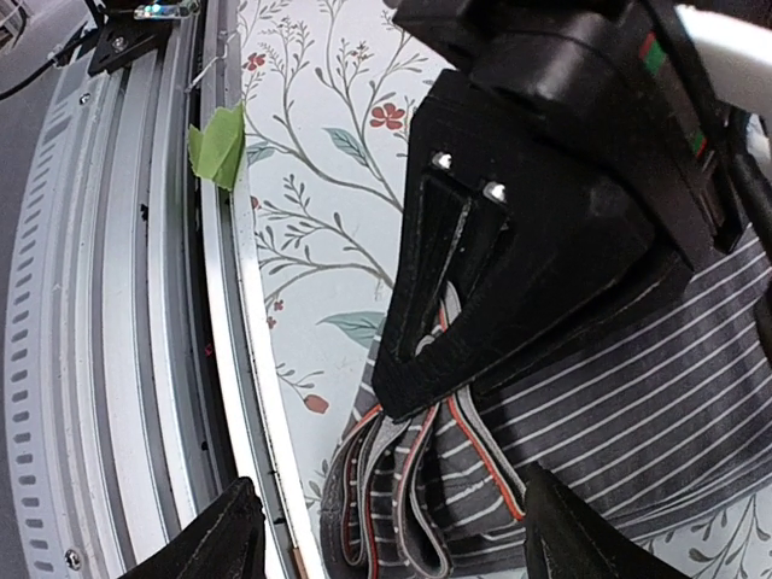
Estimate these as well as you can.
The depth of the striped cloth at pixel (649, 421) is 11.6 centimetres.
The left-right offset of the striped cloth at pixel (649, 421) with respect to the end effector is 8.8 centimetres to the right.
